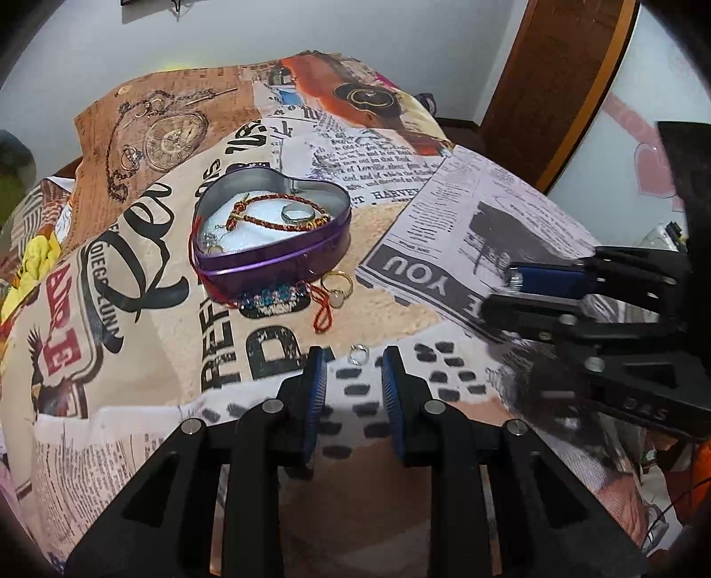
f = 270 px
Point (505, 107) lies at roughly 144cm from the camera.
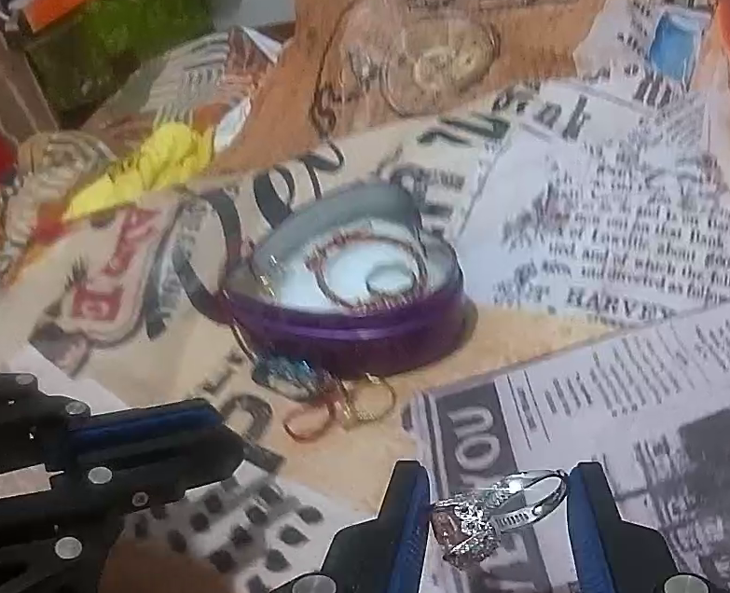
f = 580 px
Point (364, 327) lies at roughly 22cm from the camera.
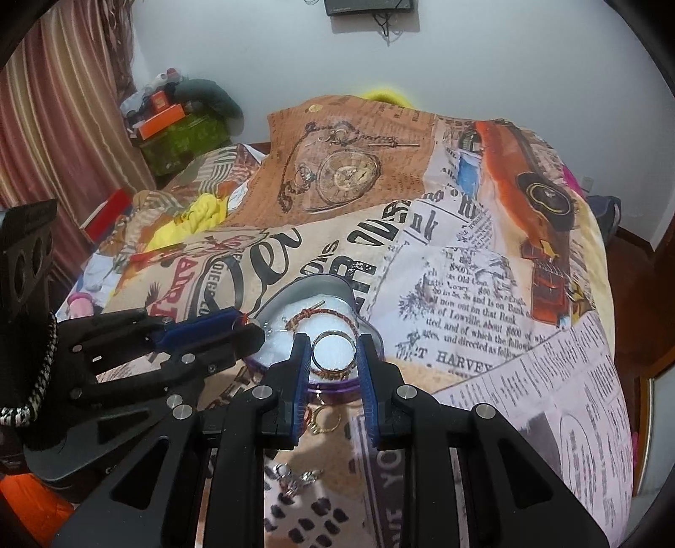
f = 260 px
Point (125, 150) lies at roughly 115cm from the camera.
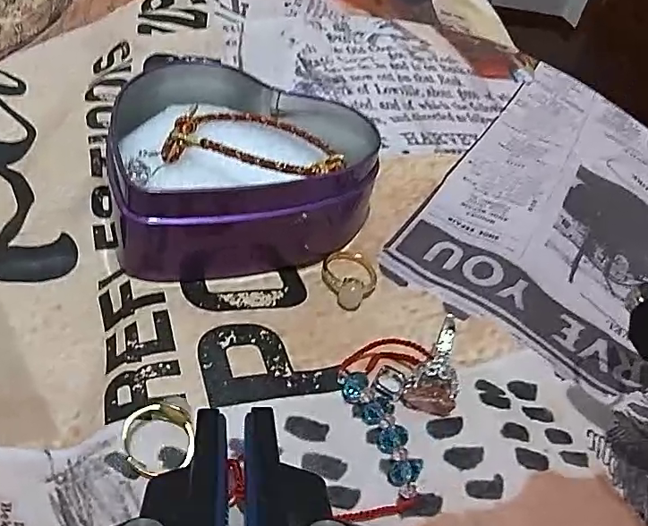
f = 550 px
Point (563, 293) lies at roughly 20cm from the camera.
